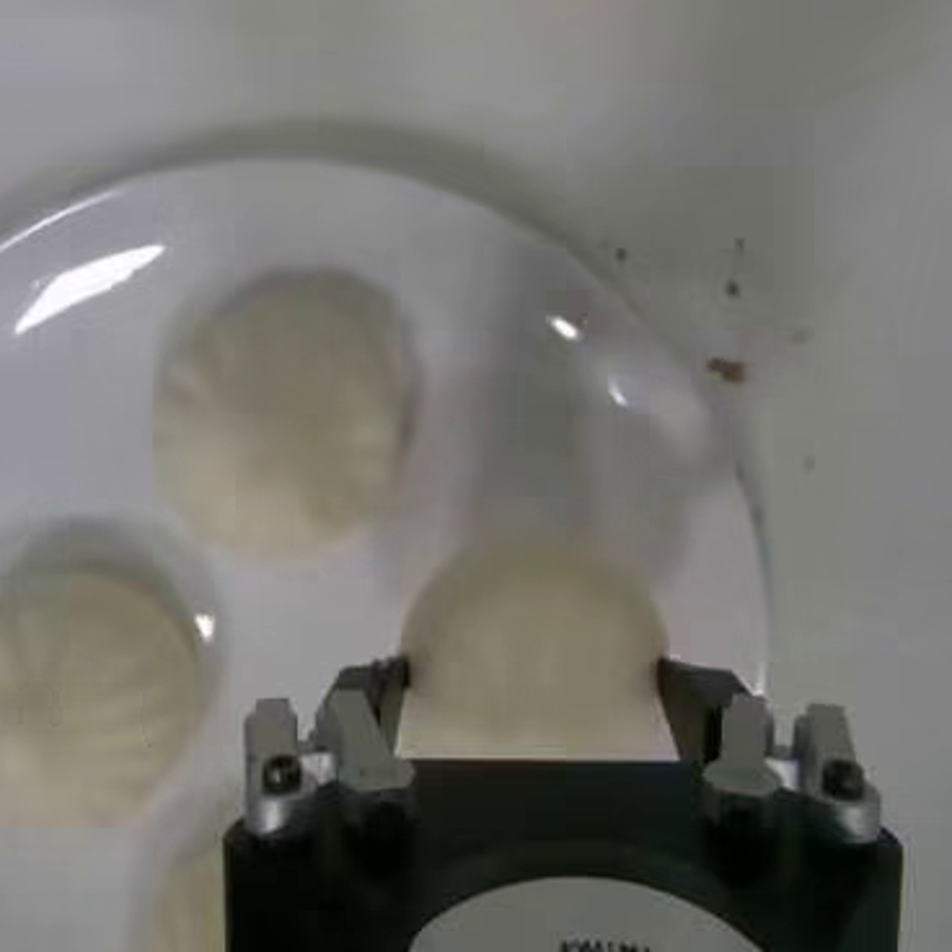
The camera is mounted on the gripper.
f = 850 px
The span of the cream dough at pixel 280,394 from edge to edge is 7.6 cm.
